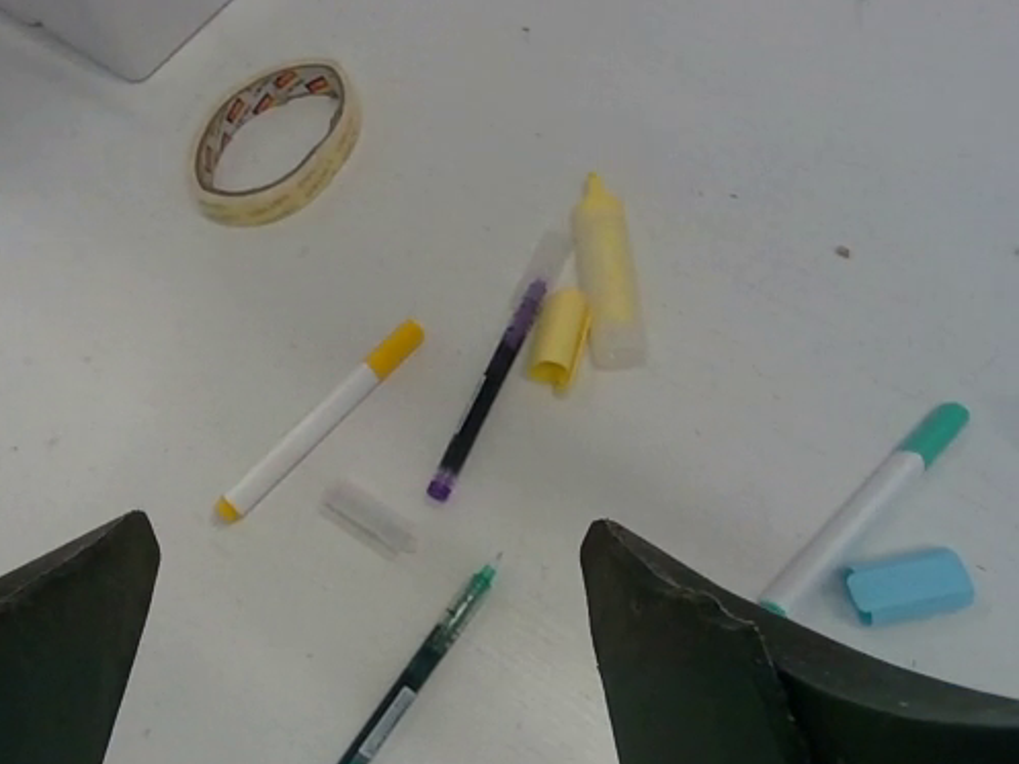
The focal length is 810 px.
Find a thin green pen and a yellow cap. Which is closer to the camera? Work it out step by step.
Thin green pen: pixel (462, 611), depth ≈ 31.8 cm
Yellow cap: pixel (406, 336), depth ≈ 36.6 cm
Compare the depths: 31.8 < 36.6
Closer: thin green pen
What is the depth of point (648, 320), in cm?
36.1
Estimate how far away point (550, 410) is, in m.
0.35
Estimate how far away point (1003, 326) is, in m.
0.34
